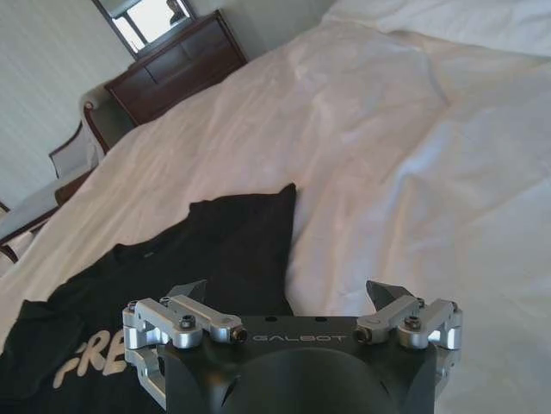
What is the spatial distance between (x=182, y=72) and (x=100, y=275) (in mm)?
2663

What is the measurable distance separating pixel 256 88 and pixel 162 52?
2165 mm

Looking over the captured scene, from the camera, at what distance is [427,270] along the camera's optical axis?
0.262 meters

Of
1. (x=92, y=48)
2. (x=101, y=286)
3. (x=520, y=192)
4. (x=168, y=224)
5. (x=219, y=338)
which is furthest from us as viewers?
(x=92, y=48)

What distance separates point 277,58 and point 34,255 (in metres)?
0.977

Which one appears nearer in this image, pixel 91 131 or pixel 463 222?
pixel 463 222

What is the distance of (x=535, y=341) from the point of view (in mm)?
196

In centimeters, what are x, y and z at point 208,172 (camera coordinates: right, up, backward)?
(-12.2, 7.1, -64.7)

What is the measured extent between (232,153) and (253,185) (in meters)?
0.159

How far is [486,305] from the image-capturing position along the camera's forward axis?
0.223m

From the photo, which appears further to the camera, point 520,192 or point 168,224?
point 168,224

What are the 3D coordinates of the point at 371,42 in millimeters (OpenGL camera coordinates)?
(221, 373, -747)

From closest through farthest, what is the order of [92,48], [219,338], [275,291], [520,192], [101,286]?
[219,338] → [520,192] → [275,291] → [101,286] → [92,48]

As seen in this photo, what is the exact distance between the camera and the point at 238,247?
415 millimetres

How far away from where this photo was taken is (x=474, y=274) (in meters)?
0.242

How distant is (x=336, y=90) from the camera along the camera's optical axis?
63.5 centimetres

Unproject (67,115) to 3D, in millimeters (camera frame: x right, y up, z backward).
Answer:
(-2078, 966, -3391)

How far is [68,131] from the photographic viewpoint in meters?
3.479

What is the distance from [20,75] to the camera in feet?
10.391

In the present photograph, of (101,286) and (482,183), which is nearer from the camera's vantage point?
(482,183)

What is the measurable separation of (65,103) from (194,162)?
333.8 cm

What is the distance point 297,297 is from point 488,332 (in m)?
0.154

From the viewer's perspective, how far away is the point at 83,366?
0.384 m
